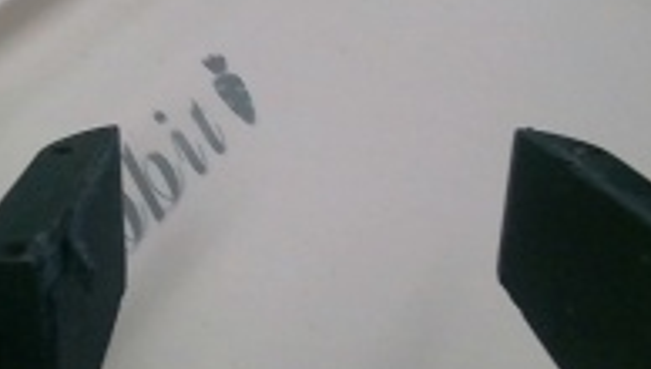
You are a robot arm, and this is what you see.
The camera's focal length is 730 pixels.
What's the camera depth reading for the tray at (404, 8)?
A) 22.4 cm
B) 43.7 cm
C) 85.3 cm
A) 22.4 cm
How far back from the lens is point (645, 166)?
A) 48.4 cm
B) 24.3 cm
B) 24.3 cm
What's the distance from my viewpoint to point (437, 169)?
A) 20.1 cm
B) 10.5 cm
A) 20.1 cm
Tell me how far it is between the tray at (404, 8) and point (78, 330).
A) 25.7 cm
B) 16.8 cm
B) 16.8 cm
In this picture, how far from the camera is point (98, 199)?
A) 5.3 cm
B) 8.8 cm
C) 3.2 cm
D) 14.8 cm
B) 8.8 cm
